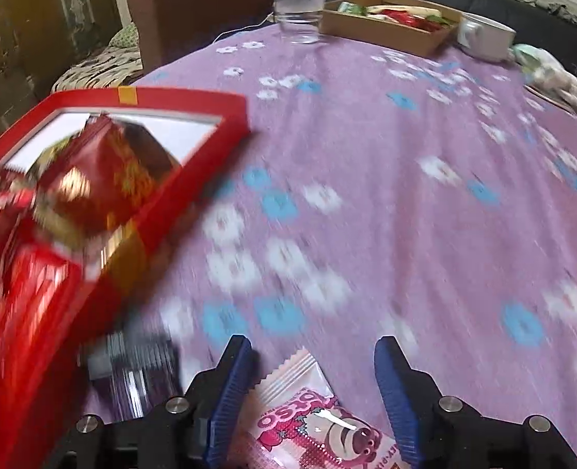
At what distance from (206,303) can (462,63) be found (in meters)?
0.406

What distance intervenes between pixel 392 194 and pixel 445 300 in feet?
0.226

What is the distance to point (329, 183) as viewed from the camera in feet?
0.594

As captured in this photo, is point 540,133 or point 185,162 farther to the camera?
point 540,133

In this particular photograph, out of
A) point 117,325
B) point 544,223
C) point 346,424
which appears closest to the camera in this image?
point 346,424

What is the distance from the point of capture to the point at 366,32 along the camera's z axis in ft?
1.186

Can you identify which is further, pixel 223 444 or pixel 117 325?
pixel 117 325

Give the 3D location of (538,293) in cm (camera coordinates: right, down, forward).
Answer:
(13.0, 2.8, 12.6)

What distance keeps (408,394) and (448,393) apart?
43mm

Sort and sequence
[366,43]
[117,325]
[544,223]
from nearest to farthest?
[117,325]
[544,223]
[366,43]

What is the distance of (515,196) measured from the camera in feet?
0.559

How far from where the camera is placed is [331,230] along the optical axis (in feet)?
0.521

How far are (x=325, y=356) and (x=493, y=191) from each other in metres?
0.151

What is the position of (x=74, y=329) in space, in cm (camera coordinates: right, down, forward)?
(-8.9, 3.6, 10.5)

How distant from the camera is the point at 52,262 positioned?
131mm

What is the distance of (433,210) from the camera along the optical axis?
0.165m

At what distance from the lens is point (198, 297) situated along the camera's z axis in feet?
0.453

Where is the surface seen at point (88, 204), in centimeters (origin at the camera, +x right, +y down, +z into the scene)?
(-9.8, -1.7, 13.3)

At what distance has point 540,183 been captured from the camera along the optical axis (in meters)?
0.178

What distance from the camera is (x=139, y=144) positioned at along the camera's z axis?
164mm

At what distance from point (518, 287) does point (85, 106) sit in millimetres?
391

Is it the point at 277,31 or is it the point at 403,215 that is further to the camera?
the point at 277,31

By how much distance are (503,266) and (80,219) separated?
0.218m
